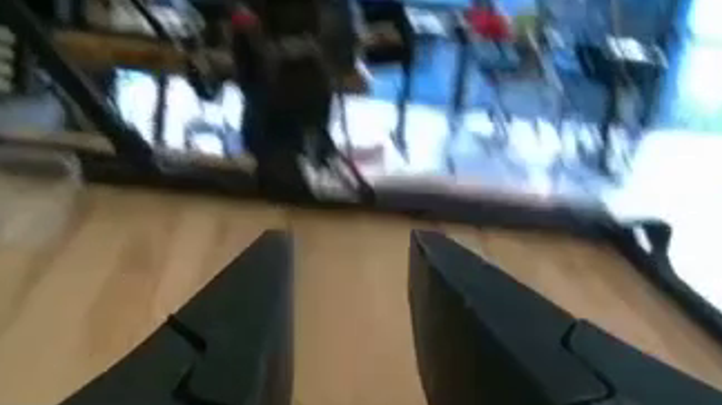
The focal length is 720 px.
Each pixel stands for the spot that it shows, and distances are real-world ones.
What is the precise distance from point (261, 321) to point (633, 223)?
0.795 m

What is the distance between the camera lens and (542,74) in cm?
409.6

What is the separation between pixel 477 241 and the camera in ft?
2.497

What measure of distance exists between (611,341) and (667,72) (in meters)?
4.510

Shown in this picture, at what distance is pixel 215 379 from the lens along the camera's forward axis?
0.064m

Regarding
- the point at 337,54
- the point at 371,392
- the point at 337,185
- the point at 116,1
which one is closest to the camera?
the point at 371,392

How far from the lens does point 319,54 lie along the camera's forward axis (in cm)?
55.6

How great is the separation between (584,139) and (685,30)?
2.644 feet

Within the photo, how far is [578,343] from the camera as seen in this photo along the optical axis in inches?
2.91

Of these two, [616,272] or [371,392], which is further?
[616,272]

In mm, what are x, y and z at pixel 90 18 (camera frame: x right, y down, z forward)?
(-775, -525, 1993)

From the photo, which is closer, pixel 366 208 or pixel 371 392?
pixel 371 392

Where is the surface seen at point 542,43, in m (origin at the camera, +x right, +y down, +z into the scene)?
(0.992, -0.879, 4.036)

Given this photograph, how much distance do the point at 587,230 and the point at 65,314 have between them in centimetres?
55.8

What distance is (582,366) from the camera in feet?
0.227

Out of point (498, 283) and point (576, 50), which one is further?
point (576, 50)

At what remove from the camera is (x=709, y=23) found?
4.126 metres

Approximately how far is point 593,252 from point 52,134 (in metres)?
0.619

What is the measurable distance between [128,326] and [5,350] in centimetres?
8.1

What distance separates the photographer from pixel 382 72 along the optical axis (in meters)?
0.602

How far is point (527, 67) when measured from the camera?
4069 millimetres

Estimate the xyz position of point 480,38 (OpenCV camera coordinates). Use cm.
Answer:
(64.4, -89.6, 398.0)

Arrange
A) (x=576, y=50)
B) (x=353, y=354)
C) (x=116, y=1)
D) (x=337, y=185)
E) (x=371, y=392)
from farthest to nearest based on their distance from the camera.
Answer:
(x=576, y=50) → (x=116, y=1) → (x=337, y=185) → (x=353, y=354) → (x=371, y=392)
